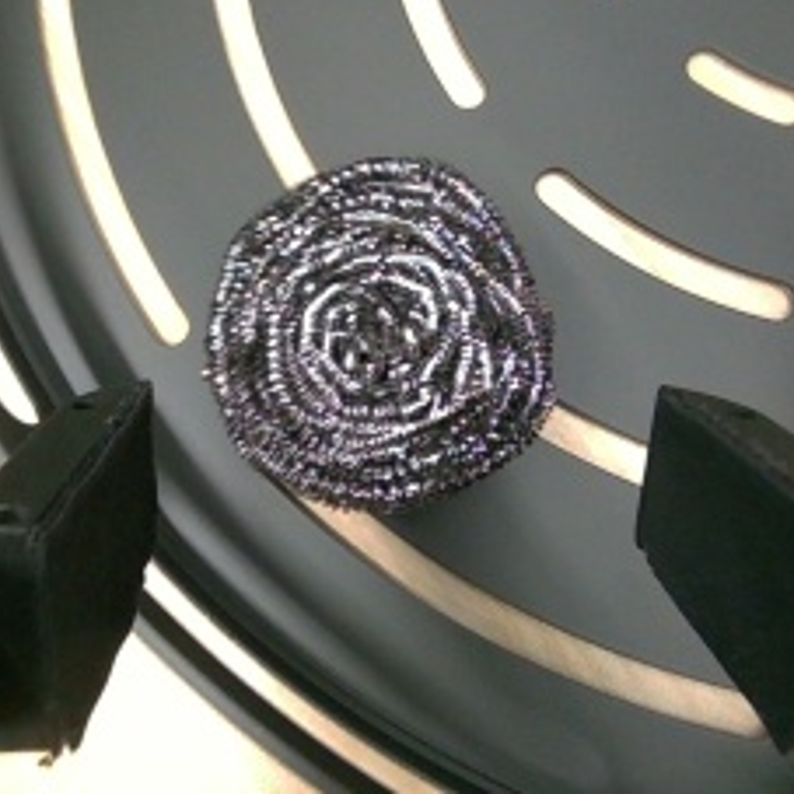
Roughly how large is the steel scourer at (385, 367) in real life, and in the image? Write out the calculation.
Real span: about 5.6 cm
Edges: (305, 184), (441, 495)
Apparent span = sqrt((441 - 305)^2 + (495 - 184)^2) = 339 px
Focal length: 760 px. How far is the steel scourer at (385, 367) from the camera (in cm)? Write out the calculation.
Distance from the camera = focal length * real span / apparent span = 760 * 5.6 / 339 = 12.6 cm
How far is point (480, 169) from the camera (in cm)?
16.2
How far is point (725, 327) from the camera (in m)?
0.154
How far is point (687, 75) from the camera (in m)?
0.160
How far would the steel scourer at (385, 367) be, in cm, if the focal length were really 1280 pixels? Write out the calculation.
Distance from the camera = focal length * real span / apparent span = 1280 * 5.6 / 339 = 21.1 cm
